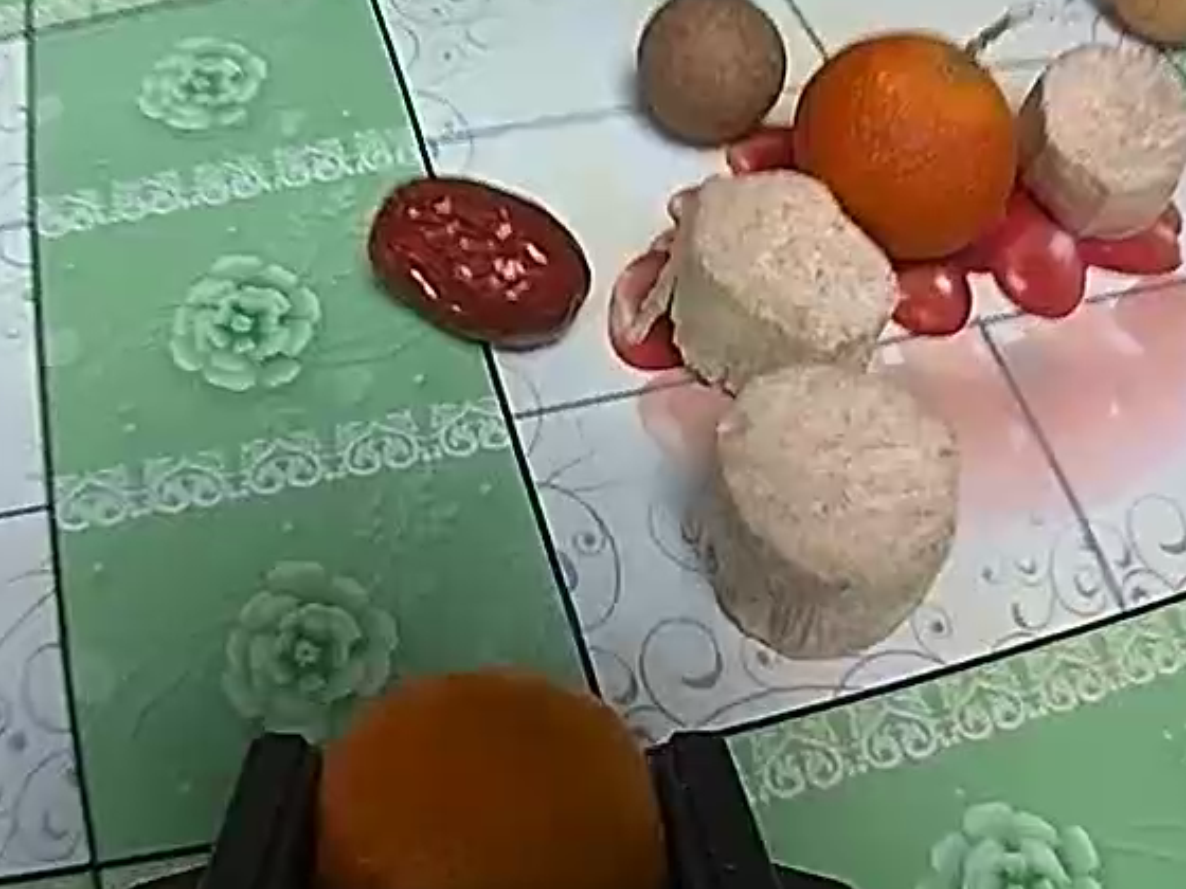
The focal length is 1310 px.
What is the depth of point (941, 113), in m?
0.158
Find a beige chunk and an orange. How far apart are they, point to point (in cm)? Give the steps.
Beige chunk: at (835, 473), depth ~ 13.8 cm
Orange: at (481, 826), depth ~ 9.7 cm
Offset across the image ~ 4.6 cm
Depth offset = 13.8 - 9.7 = 4.1 cm
Straight-line distance = sqrt(offset across the image**2 + depth offset**2) = sqrt(4.6**2 + 4.1**2) = 6.2 cm
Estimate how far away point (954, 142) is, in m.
0.158
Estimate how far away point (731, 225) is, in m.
0.158
